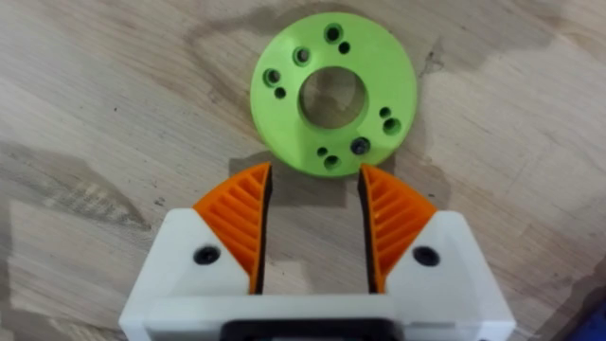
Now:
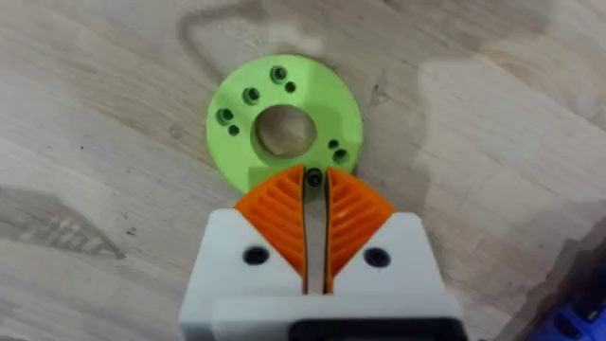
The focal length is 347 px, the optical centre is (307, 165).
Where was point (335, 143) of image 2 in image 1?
[387, 111]
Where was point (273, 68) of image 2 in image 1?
[327, 26]
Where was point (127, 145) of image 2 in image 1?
[162, 108]
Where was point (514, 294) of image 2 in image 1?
[559, 286]
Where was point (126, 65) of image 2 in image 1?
[168, 21]
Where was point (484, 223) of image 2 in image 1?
[533, 207]
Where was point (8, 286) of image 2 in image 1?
[27, 255]
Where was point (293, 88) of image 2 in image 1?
[347, 49]
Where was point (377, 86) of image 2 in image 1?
[432, 53]
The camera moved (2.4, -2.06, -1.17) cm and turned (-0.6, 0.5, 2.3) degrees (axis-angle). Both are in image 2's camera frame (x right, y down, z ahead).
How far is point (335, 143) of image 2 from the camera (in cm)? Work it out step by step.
Match in image 1: (387, 111)
Lens distortion: small
Without the rotation = (387, 111) rotated by (0.6, -0.5, -2.3) degrees = (382, 104)
Disparity in x = 382 − 335 = 47 px
Pixels from centre = 382 − 307 = 75 px
Depth = (focal length × move right − pixels from centre × move ahead) / disparity = (347 × 2.4 − 75 × (-1.17)) / 47 = (832.8 − (-87.75)) / 47 = 920.55 / 47 = 19.6 cm
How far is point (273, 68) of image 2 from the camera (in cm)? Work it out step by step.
Match in image 1: (327, 26)
Lens distortion: small
Without the rotation = (327, 26) rotated by (0.6, -0.5, -2.3) degrees = (318, 21)
Disparity in y = 21 − 68 = -47 px
Pixels from centre = 21 − 165 = -144 px
Depth = (focal length × move down − pixels from centre × move ahead) / disparity = (347 × (-2.06) − (-144) × (-1.17)) / (-47) = (-714.82 − 168.48) / (-47) = -883.3 / (-47) = 18.8 cm
